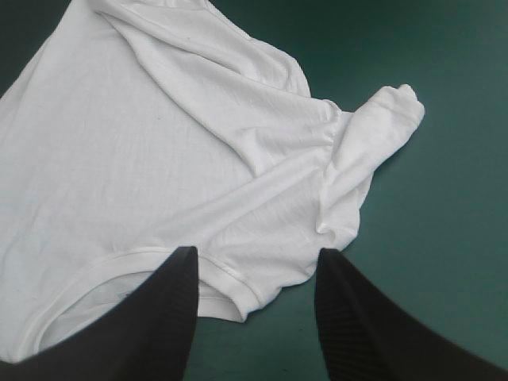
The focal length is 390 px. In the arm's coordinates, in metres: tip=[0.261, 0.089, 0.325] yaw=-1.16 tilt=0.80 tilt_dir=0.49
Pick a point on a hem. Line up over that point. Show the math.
Hem: pixel (230, 282)
Where the gripper would land: (271, 327)
Gap right in the image ~ -0.036 m
Gap up in the image ~ 0.035 m
Image right, in the arm's axes = (cos(yaw), sin(yaw)) = (cos(-1.16), sin(-1.16)) = (0.399, -0.917)
Image up, in the arm's axes = (-sin(yaw), cos(yaw)) = (0.917, 0.399)
Move = gap right * image right + gap up * image up = -0.036 * (0.399, -0.917) + 0.035 * (0.917, 0.399) = (0.018, 0.047) m
Target = tip + move = (0.261, 0.089) + (0.018, 0.047) = (0.279, 0.136) m
Distance to move = sqrt(0.018**2 + 0.047**2) = 0.050 m
Lined up before moving (within 0.02 m)? 0.050 >= 0.02, so no
